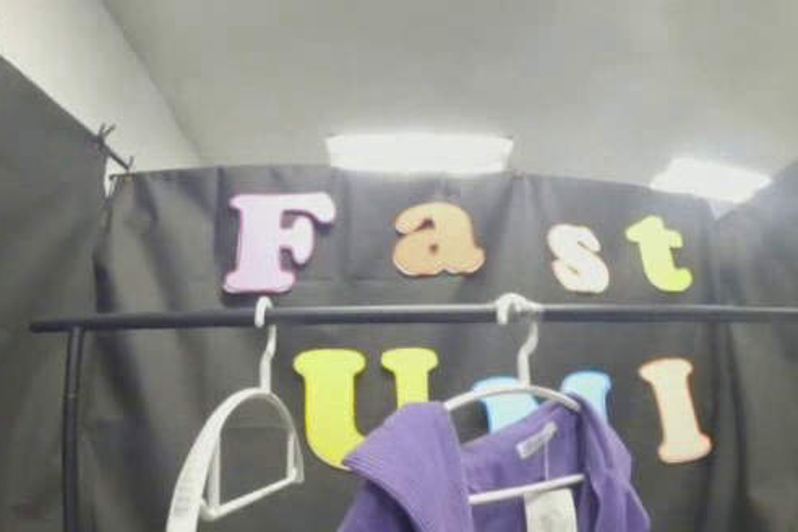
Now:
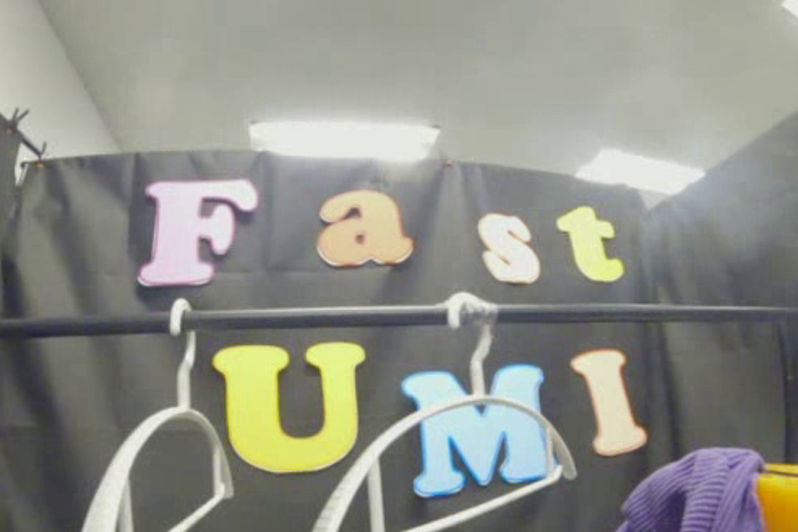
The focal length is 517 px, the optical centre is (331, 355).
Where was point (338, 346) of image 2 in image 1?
[412, 351]
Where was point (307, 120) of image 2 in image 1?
[382, 134]
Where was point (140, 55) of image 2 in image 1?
[216, 71]
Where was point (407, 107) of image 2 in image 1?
[477, 119]
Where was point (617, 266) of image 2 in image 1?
[685, 276]
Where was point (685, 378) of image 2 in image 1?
[751, 389]
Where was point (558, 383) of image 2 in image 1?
[625, 390]
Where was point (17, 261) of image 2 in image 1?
[109, 267]
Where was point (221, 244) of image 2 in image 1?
[301, 253]
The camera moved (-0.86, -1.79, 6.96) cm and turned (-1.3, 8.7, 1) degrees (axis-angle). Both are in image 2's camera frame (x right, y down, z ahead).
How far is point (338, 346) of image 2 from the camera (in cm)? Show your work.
Match in image 1: (412, 351)
Lens distortion: small
With the camera's turn undone = (412, 351) rotated by (1.3, -8.7, -1) degrees = (333, 339)
Parallax in y = 339 - 346 = -7 px, too small to triangulate
Estimated depth ≈ 107.3 cm
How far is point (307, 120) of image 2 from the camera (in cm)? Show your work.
Match in image 1: (382, 134)
Lens distortion: too large to triangulate
Estimated depth ≈ 304.5 cm
